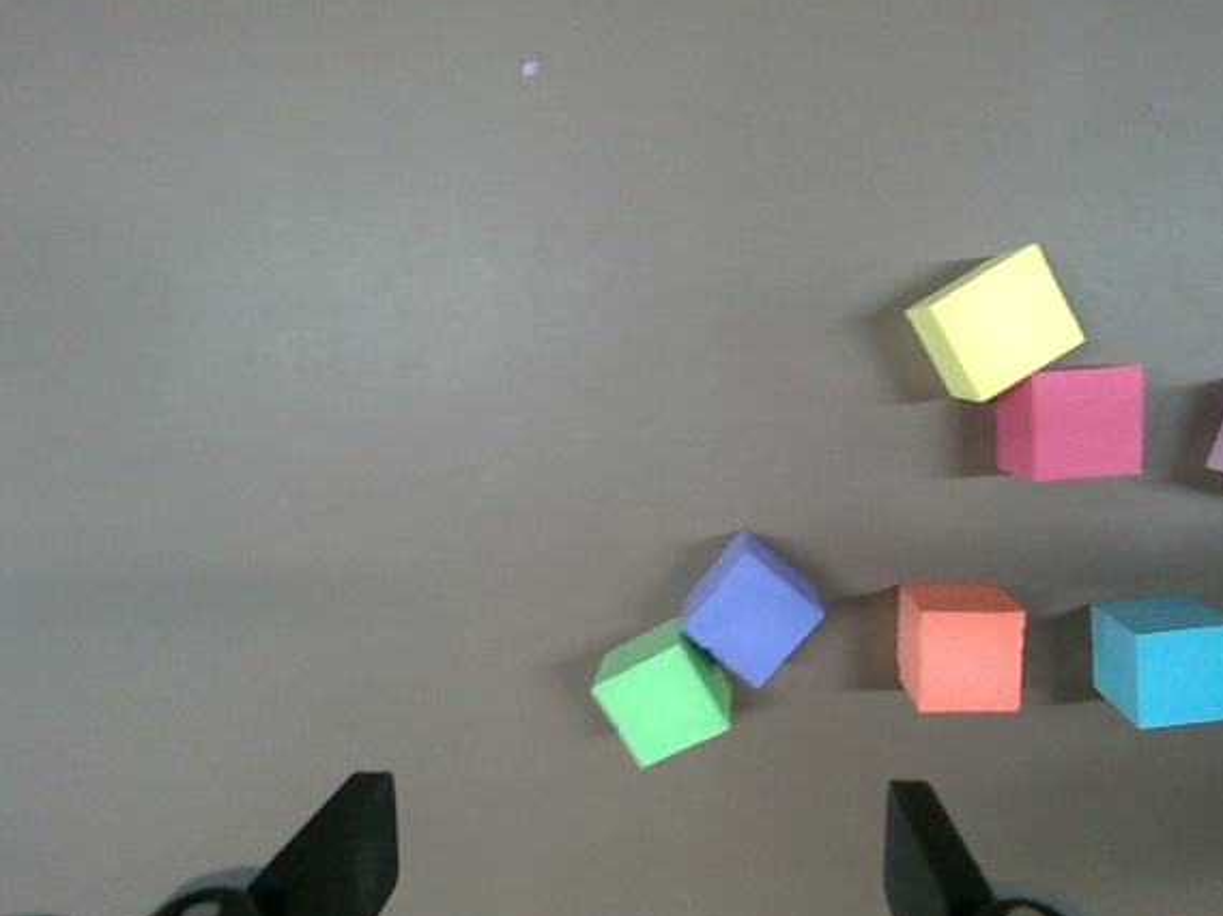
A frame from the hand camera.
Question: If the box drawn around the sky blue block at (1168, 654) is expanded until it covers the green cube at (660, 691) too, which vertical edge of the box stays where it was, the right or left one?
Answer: Right.

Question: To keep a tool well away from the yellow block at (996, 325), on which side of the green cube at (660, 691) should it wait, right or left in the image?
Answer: Left.

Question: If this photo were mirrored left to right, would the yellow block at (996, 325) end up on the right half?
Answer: No.

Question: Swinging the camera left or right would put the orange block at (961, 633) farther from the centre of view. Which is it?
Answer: Left.

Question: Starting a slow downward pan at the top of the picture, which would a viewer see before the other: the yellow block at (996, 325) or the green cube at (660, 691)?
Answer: The yellow block.

